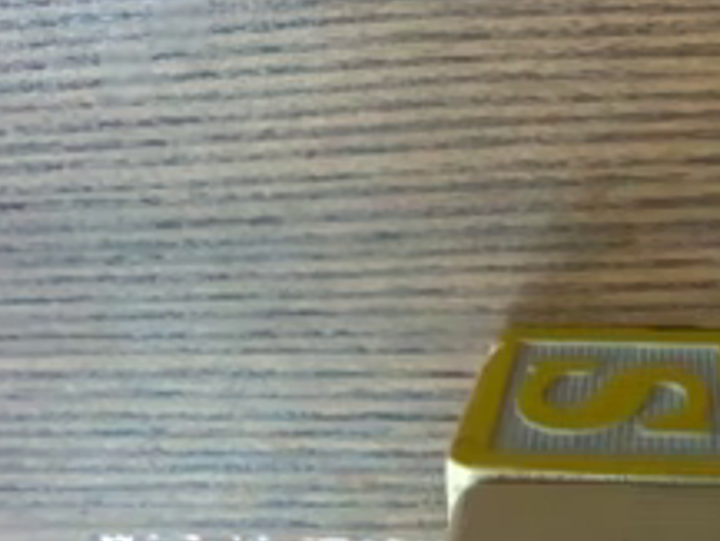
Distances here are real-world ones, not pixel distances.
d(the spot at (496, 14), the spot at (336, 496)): 6 cm
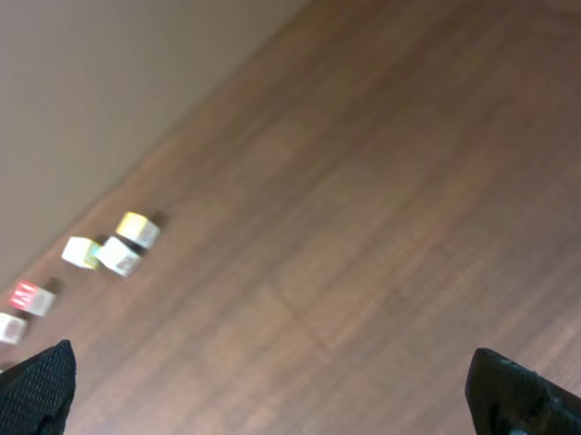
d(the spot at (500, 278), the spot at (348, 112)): 26 cm
